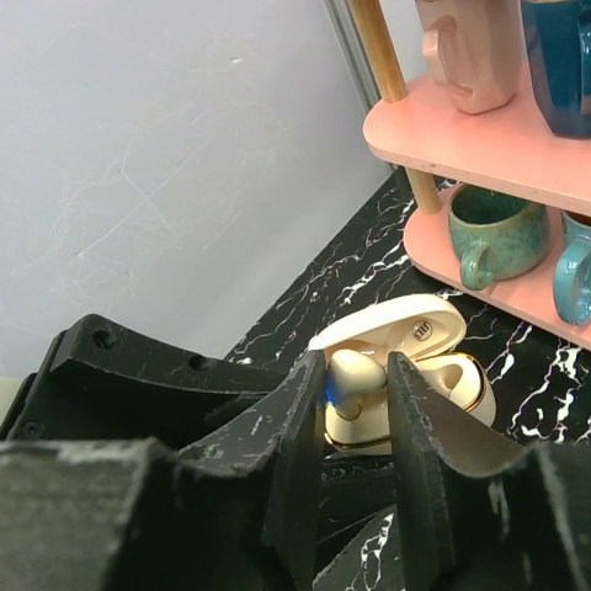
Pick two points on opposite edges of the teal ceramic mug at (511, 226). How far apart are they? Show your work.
Actual span ~ 10.0 cm
Edges: (451, 242), (548, 218)
Apparent span = sqrt((548 - 451)**2 + (242 - 218)**2) = 100 px
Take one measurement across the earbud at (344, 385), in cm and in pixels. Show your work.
Actual span ~ 1.8 cm
Edges: (330, 402), (369, 357)
Apparent span = sqrt((369 - 330)**2 + (402 - 357)**2) = 60 px
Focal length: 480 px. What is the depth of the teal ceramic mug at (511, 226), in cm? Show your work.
Distance = focal length * actual span / apparent span = 480 * 10.0 / 100 = 48.0 cm
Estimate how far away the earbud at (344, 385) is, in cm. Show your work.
Distance = focal length * actual span / apparent span = 480 * 1.8 / 60 = 14.4 cm
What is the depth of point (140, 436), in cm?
16.4
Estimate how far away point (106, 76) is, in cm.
50.4
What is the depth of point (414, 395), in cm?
10.6
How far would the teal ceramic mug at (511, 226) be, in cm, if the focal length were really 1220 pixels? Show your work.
Distance = focal length * actual span / apparent span = 1220 * 10.0 / 100 = 122.0 cm
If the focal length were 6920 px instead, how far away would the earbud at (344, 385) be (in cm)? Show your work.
Distance = focal length * actual span / apparent span = 6920 * 1.8 / 60 = 207.6 cm
